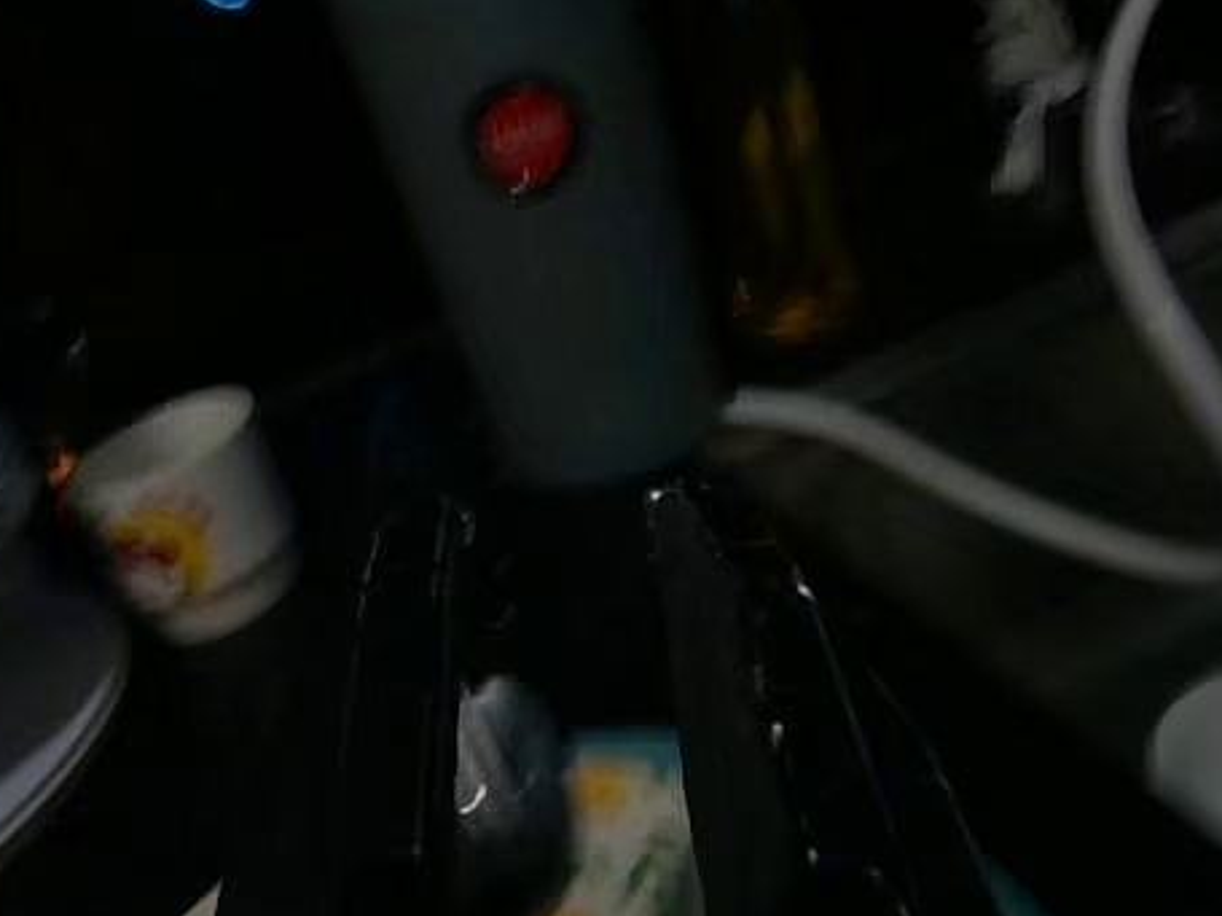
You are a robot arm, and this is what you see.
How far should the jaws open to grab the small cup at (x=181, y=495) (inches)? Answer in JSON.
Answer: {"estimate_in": 3.1}
